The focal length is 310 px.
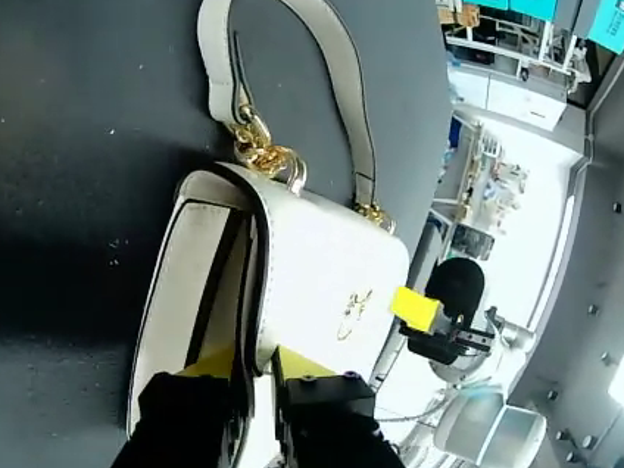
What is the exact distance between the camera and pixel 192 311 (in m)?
0.107

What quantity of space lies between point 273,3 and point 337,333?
0.162 metres

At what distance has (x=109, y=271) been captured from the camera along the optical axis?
0.087 metres

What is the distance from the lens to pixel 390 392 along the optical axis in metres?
4.182

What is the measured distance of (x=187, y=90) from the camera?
9.1 cm

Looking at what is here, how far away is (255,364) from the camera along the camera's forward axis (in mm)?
98

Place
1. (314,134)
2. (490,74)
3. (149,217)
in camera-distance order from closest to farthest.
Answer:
(149,217), (314,134), (490,74)

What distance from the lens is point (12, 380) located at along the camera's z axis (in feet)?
0.189

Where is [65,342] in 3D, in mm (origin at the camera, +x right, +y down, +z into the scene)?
(-82, 38, 76)

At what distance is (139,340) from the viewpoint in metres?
0.106

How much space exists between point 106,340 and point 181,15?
0.392 feet

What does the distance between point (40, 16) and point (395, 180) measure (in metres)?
0.352

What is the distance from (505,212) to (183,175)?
4.860 meters

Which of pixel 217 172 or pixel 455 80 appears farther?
pixel 455 80

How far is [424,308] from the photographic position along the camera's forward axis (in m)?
0.243

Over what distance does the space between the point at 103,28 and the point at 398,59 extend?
0.264 m

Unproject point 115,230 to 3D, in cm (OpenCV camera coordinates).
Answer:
(-6.2, -0.1, 8.5)

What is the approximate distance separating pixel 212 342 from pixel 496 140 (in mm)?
4833

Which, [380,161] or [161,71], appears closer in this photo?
[161,71]

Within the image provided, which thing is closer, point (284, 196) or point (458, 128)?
point (284, 196)

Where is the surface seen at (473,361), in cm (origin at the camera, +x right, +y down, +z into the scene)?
(20.2, 14.9, 32.0)

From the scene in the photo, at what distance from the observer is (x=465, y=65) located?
9.332 ft

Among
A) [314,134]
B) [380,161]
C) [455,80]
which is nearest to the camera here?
[314,134]
